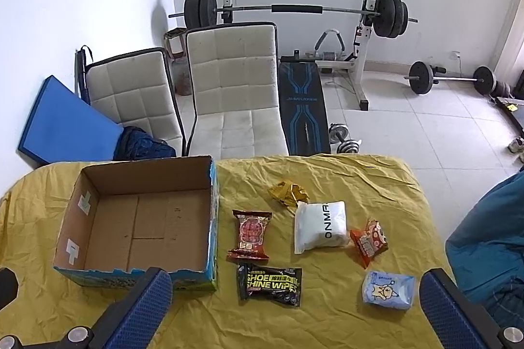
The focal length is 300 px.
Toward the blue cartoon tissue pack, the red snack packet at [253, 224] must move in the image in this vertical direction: down.
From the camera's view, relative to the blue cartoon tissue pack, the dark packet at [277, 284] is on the left.
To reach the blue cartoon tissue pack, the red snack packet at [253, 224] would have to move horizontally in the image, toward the right.
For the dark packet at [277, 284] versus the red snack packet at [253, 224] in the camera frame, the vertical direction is down.
